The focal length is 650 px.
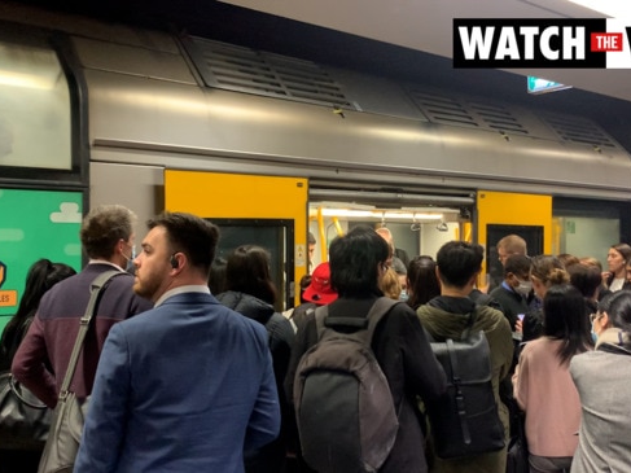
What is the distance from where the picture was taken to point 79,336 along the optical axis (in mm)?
1938

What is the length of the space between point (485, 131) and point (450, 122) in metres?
0.39

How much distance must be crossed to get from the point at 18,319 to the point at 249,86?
7.71ft

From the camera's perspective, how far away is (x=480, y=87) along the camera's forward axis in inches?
265

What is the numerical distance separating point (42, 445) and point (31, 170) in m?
1.50

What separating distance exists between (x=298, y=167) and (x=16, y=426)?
2453 mm

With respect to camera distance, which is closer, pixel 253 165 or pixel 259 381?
pixel 259 381

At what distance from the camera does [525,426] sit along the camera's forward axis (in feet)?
8.37

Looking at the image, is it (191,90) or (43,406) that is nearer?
(43,406)

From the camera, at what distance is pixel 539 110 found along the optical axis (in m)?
6.75

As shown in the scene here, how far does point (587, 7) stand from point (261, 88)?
226 cm

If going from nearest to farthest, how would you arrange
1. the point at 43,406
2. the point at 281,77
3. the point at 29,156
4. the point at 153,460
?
the point at 153,460 → the point at 43,406 → the point at 29,156 → the point at 281,77

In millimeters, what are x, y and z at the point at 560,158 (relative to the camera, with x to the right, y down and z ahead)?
(2312, -734, 6017)

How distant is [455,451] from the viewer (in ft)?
7.05

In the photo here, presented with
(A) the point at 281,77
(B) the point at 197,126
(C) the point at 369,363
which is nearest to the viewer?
(C) the point at 369,363

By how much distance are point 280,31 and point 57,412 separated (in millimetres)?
4299

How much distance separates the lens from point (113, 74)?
3720 millimetres

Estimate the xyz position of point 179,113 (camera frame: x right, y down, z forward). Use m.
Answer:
(-0.80, -0.72, 3.84)

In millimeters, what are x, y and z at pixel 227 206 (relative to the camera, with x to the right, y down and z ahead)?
(-525, -178, 3887)

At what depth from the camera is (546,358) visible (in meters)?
2.48

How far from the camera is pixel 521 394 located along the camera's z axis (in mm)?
2544

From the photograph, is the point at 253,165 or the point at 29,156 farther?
the point at 253,165

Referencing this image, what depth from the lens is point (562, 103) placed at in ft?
24.8
